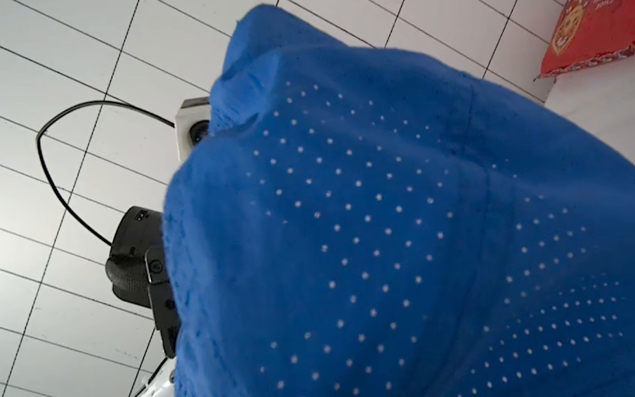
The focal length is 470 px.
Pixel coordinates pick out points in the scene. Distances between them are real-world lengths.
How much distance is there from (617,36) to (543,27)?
21.3 centimetres

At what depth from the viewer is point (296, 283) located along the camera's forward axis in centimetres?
9.2

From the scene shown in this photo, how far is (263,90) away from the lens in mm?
114

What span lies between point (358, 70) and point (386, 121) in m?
0.014

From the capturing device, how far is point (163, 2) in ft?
2.351

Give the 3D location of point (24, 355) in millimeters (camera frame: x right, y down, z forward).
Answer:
(-430, 223, 796)

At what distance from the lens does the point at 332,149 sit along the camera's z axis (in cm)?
10.0

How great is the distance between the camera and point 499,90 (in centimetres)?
12.2

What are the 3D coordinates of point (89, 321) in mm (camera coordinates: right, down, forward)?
(-338, 177, 792)

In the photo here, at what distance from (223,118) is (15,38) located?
0.720 meters

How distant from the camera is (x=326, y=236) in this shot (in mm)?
93

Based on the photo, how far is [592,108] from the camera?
1.919 feet

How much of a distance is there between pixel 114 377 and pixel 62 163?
1.049 ft

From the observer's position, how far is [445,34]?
73.7cm

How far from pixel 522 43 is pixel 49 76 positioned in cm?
70.3

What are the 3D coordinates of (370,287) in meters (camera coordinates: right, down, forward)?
(0.011, 0.016, 0.088)

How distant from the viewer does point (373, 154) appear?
9.9 centimetres

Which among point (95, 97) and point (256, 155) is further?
point (95, 97)

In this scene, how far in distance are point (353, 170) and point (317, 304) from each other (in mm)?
26
